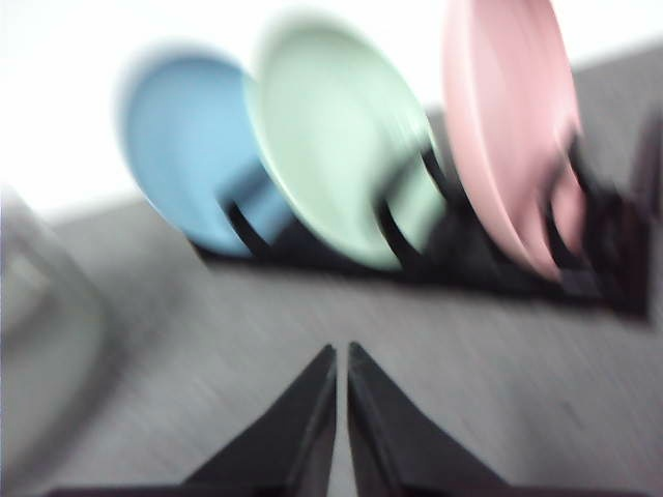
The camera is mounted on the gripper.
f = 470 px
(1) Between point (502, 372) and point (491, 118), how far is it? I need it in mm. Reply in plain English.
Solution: Estimated: 163 millimeters.
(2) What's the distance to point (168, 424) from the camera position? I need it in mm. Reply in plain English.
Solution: Depth: 323 millimeters.
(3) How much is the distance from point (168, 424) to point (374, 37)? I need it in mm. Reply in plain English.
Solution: I get 559 millimeters.
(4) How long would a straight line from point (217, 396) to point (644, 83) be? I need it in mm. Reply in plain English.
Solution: Approximately 560 millimeters.
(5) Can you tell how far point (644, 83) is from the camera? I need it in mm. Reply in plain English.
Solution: 534 millimeters, roughly.
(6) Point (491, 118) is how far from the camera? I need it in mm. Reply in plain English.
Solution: 311 millimeters.
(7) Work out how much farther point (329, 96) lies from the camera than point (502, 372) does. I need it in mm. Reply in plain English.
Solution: Around 120 millimeters, I think.
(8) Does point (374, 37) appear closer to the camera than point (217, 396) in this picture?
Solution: no
